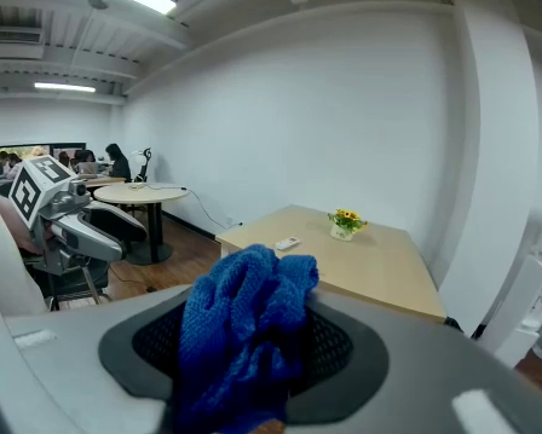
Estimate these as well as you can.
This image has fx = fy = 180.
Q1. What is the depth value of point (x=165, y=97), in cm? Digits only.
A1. 215.7

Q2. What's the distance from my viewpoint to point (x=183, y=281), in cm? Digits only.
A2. 146.9

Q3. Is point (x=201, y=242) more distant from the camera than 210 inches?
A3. Nope

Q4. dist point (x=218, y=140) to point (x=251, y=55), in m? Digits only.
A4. 0.995

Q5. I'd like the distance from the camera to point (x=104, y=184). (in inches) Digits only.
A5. 64.5

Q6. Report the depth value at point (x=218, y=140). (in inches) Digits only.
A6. 74.3

